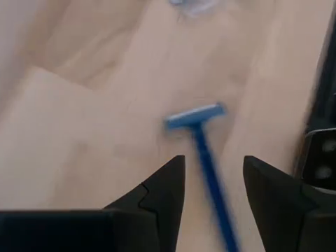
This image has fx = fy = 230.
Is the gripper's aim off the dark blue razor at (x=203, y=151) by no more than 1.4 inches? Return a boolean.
true
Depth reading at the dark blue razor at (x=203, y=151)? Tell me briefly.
It's 6.3 inches away.
